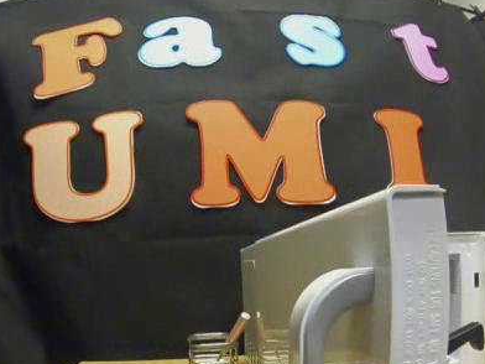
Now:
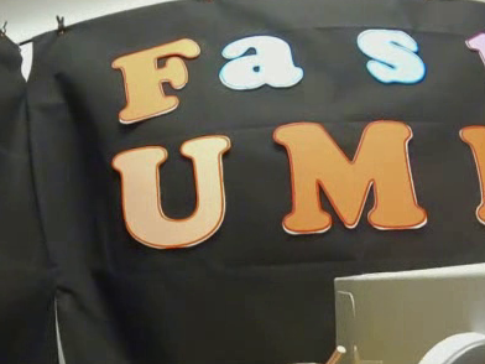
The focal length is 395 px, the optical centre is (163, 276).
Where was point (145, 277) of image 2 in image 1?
[53, 252]
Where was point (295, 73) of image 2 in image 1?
[213, 53]
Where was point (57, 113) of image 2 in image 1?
out of view
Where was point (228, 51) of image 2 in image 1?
[149, 30]
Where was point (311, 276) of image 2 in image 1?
[218, 249]
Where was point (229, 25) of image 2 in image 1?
[154, 6]
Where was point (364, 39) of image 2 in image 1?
[287, 23]
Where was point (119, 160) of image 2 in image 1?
[31, 135]
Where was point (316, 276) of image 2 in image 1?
[223, 249]
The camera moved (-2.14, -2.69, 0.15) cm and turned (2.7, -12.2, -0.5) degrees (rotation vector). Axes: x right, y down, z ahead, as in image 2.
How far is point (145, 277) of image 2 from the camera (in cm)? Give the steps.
Match in image 1: (53, 252)
Lens distortion: small
With the camera's turn undone = (53, 252) rotated by (-2.7, 12.2, 0.5) degrees = (140, 271)
Shift in y = 271 - 277 = -6 px, too small to triangulate
Depth by eye ≈ 101.8 cm
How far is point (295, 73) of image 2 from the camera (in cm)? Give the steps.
Match in image 1: (213, 53)
Lens distortion: too large to triangulate
Depth by eye ≈ 90.8 cm
